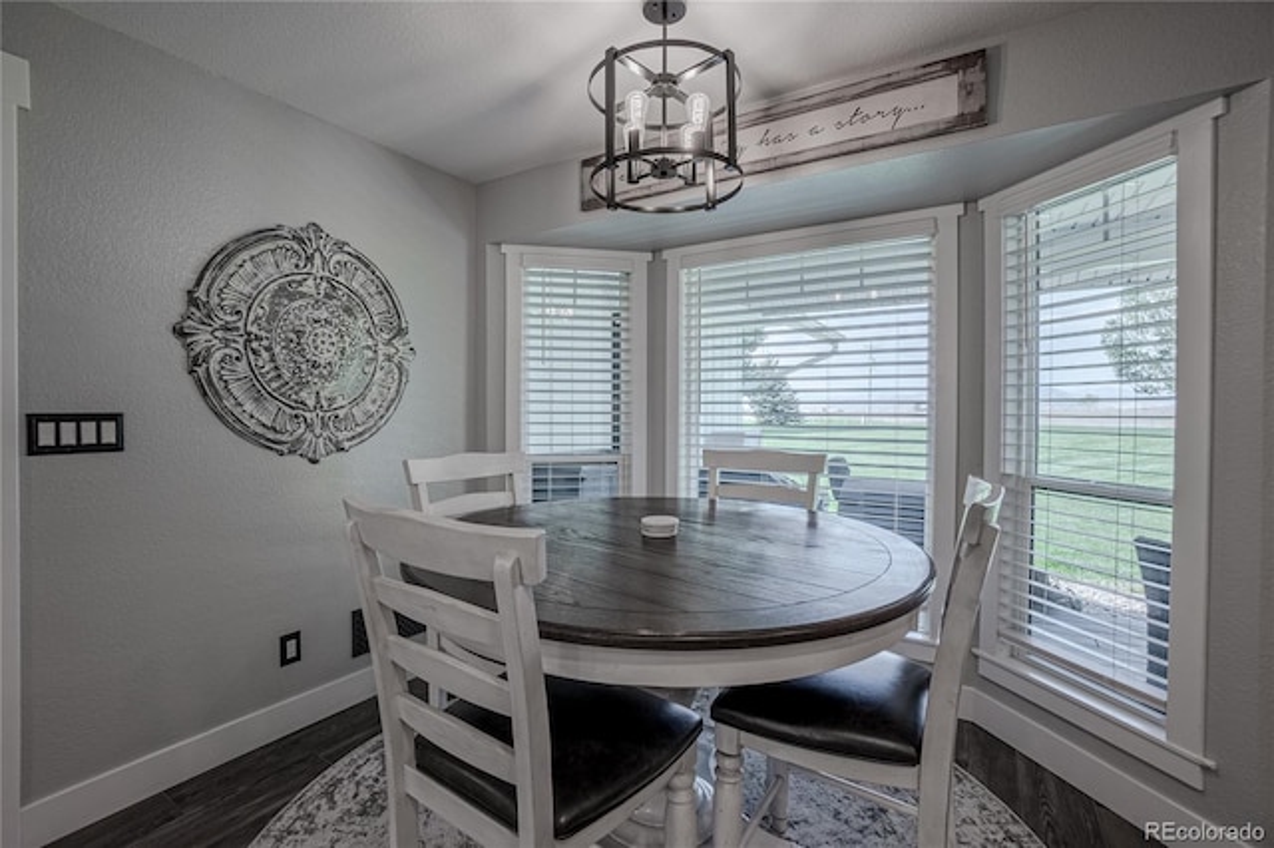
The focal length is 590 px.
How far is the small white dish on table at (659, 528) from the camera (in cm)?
177.3
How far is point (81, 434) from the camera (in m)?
1.81
